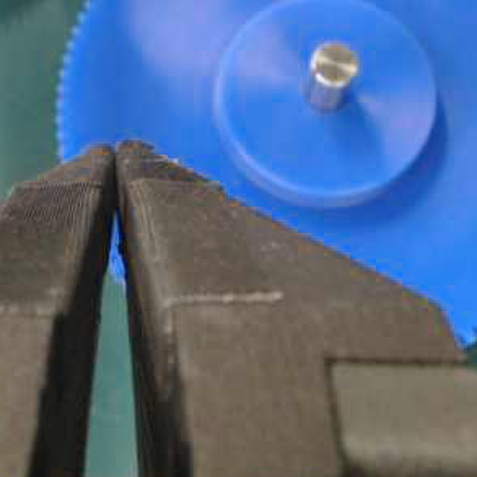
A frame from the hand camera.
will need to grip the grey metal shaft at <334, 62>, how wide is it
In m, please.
0.011m
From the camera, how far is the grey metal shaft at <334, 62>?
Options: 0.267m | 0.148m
0.267m
